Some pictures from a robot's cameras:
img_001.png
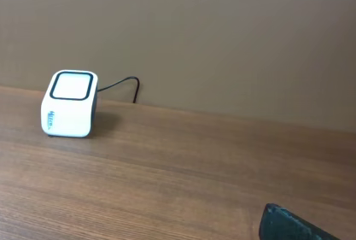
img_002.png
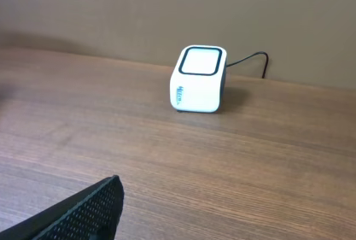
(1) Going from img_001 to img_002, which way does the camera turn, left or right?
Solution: left
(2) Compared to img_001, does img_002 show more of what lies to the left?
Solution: yes
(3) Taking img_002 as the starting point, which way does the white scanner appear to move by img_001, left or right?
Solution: left
